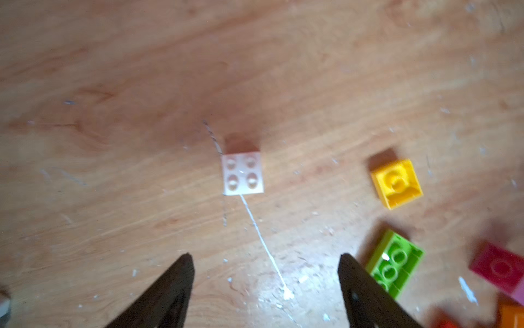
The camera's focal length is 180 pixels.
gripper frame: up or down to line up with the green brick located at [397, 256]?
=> down
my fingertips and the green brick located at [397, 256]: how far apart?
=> 14.5cm
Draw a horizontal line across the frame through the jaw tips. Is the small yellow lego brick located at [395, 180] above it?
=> yes
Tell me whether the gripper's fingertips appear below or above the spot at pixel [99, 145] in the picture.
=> below
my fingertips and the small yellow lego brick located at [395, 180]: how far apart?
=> 13.9cm
